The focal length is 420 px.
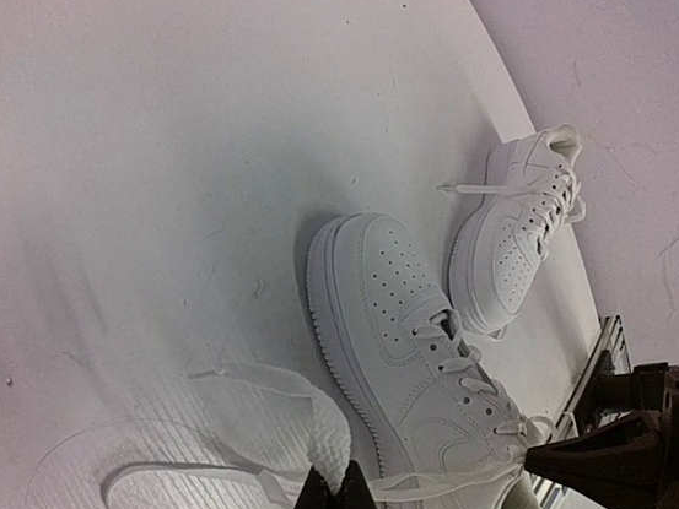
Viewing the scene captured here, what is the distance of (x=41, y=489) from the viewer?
0.492 ft

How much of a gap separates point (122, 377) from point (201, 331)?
0.05m

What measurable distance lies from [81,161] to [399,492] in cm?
28.7

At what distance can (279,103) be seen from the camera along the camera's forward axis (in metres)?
0.31

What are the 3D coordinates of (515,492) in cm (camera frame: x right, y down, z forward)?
(11.9, 16.1, 23.5)

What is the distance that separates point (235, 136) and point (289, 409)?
0.19 m

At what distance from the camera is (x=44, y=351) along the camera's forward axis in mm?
172

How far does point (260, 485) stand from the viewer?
0.23 meters

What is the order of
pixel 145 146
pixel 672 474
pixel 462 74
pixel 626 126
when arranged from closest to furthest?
pixel 672 474 → pixel 145 146 → pixel 462 74 → pixel 626 126

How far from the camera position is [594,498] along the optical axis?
0.17m

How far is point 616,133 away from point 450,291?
0.49 m

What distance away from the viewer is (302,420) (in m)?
0.26

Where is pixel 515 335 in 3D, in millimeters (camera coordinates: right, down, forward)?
(201, 92, 445)

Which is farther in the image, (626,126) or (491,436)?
(626,126)

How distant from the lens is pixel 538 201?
378 mm

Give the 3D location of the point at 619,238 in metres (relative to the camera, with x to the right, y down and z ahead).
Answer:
(0.501, -0.031, 0.634)

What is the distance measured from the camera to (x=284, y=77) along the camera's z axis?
1.044ft

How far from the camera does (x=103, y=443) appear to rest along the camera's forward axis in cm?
17.9

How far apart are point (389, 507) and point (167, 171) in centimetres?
26.9

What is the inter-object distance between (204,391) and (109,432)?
2.36 inches

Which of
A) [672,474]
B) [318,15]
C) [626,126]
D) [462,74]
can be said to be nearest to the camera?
[672,474]

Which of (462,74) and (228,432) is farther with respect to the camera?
(462,74)

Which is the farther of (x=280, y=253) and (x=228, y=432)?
(x=280, y=253)
